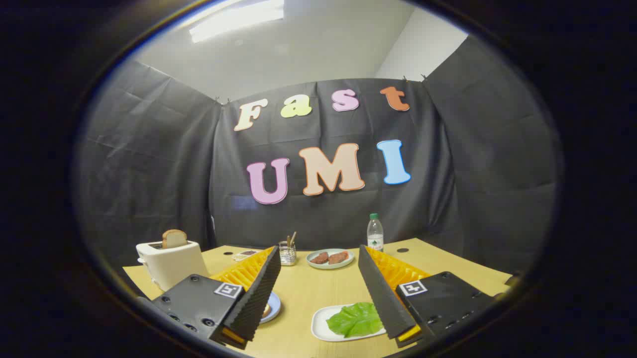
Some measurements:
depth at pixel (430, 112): 90 centimeters.
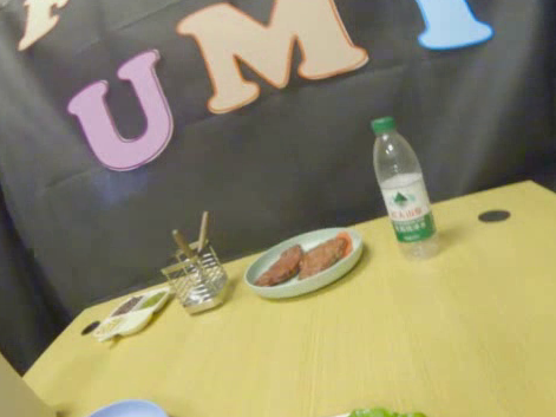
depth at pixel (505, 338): 30 centimeters.
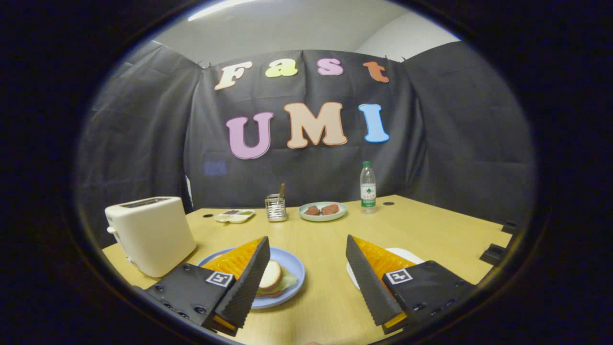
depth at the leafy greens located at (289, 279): 20 centimeters.
